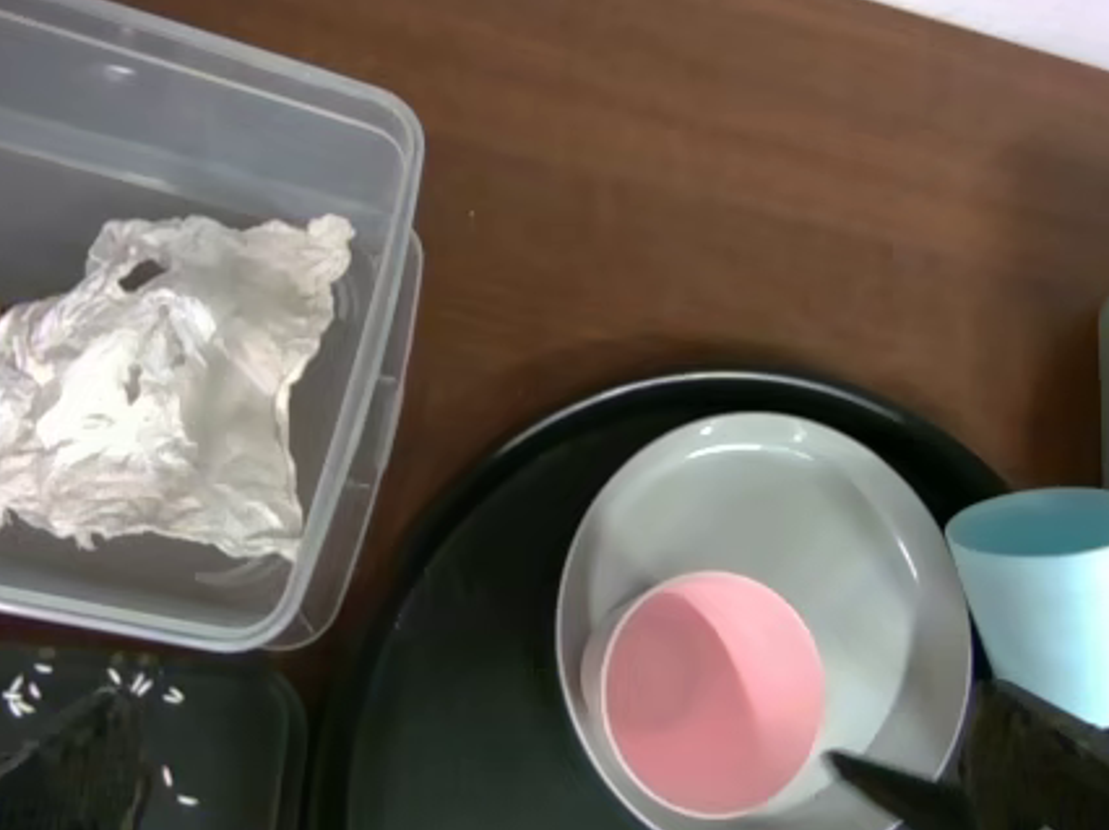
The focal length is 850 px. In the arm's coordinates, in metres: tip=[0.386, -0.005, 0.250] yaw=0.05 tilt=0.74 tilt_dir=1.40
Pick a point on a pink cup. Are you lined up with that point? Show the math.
Pink cup: at (701, 656)
Going straight down, the gripper lands at: (428, 676)
Error right in the picture: about 0.091 m
Error up in the picture: about 0.008 m
Picture right, in the arm's axes = (cos(yaw), sin(yaw)) = (cos(0.05), sin(0.05)) = (0.999, 0.050)
Picture up, in the arm's axes = (-sin(yaw), cos(yaw)) = (-0.050, 0.999)
Move = error right * picture right + error up * picture up = 0.091 * (0.999, 0.050) + 0.008 * (-0.050, 0.999) = (0.091, 0.013) m
Goal = tip + move = (0.386, -0.005) + (0.091, 0.013) = (0.477, 0.008) m
Length of the move = sqrt(0.091^2 + 0.013^2) = 0.092 m
Lined up (within 0.02 m)? 0.092 >= 0.02, so no
